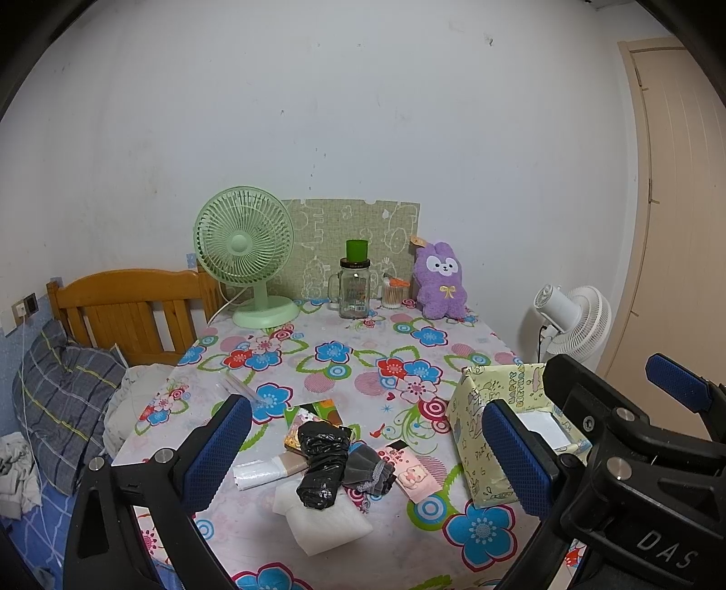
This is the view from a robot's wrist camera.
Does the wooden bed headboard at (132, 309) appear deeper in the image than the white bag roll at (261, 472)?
yes

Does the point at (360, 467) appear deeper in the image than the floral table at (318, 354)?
no

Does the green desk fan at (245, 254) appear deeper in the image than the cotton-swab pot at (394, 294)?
no

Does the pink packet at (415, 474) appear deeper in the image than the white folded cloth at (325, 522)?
yes

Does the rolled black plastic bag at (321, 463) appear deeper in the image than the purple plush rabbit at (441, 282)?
no

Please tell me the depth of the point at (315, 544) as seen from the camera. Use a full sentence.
The camera is separated from the point at (315, 544) by 19.1 cm.

